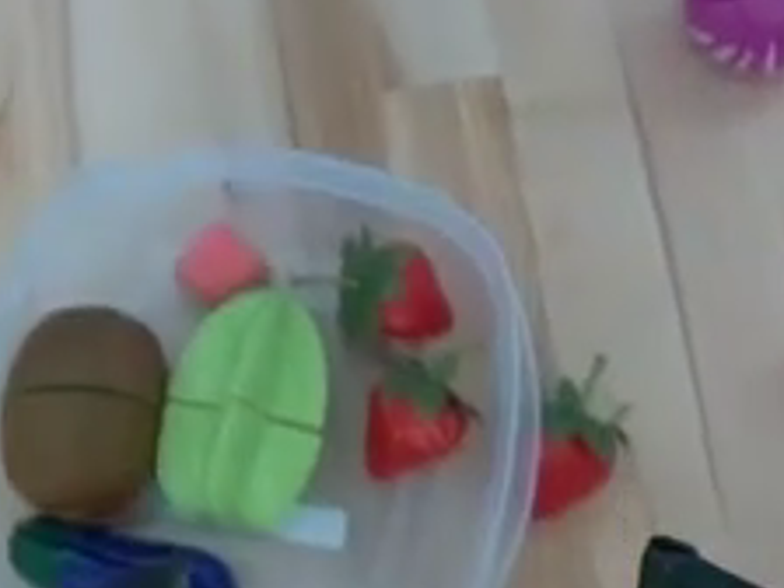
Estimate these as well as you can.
[request] Ignore everything else; how wide is the green fruit?
[reply] 4.7 cm
[request] What gripper opening do I need for the red strawberry @ (x=414, y=411)?
[reply] 3.1 cm
[request] How big is the green fruit along its longest side?
[reply] 7.2 cm
